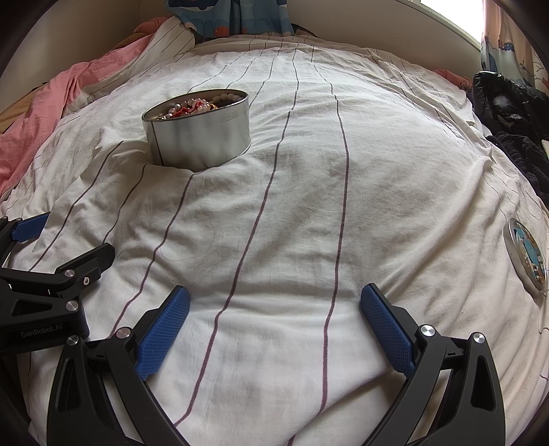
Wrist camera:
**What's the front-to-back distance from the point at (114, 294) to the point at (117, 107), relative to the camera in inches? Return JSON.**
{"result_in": 5.1}

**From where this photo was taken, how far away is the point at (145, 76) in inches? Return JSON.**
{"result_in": 15.7}

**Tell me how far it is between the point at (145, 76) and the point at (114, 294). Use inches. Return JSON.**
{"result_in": 25.0}

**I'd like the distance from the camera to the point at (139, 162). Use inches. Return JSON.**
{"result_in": 5.9}

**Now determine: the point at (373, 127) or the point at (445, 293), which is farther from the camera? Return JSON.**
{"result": "point at (373, 127)"}

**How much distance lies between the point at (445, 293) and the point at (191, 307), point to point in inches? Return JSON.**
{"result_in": 5.8}

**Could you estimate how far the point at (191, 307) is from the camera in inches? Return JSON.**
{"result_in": 4.1}

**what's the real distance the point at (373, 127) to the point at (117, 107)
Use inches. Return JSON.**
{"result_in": 14.5}

